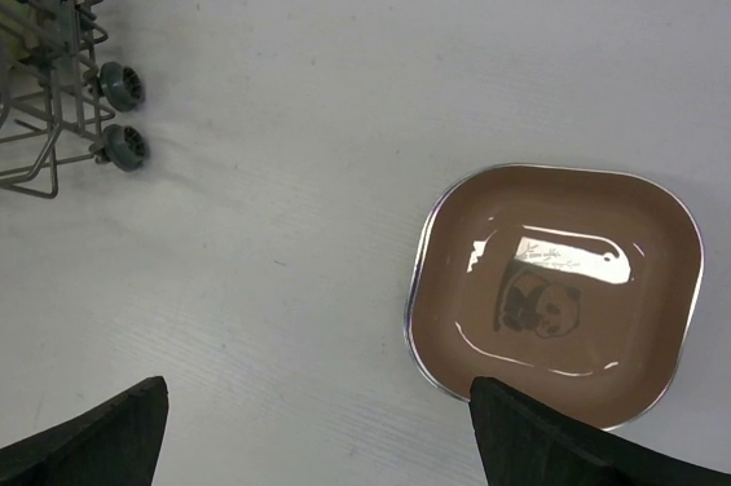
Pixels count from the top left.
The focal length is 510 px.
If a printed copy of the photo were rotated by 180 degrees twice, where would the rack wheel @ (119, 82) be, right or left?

left

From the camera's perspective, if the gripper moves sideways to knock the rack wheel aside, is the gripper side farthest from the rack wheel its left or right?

right

